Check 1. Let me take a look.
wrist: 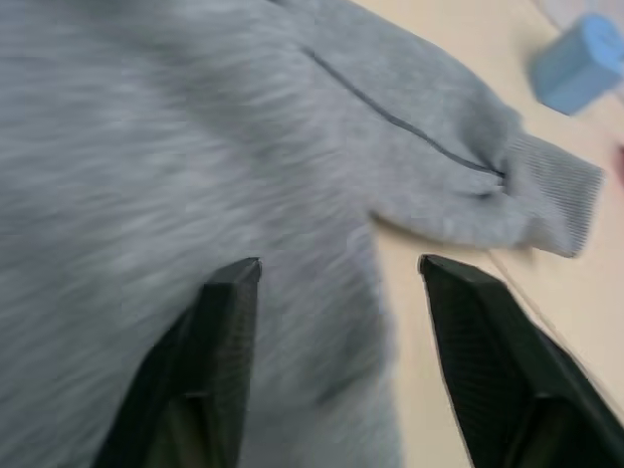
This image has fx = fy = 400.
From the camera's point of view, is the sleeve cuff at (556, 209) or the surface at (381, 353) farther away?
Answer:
The sleeve cuff at (556, 209).
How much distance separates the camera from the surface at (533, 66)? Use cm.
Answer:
34.3 cm.
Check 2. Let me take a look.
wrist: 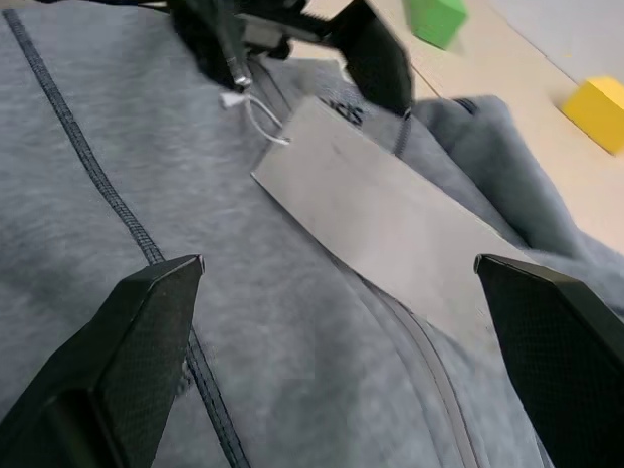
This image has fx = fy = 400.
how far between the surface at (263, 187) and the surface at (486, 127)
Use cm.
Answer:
15.0 cm.
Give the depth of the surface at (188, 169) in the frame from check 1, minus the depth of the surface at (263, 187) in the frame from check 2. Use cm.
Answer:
-8.1 cm.
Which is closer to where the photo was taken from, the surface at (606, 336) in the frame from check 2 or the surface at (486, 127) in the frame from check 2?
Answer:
The surface at (606, 336) in the frame from check 2.
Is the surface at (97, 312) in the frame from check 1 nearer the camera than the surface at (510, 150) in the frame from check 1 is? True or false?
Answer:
True.
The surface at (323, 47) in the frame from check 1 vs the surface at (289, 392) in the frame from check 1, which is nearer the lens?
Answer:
The surface at (289, 392) in the frame from check 1.
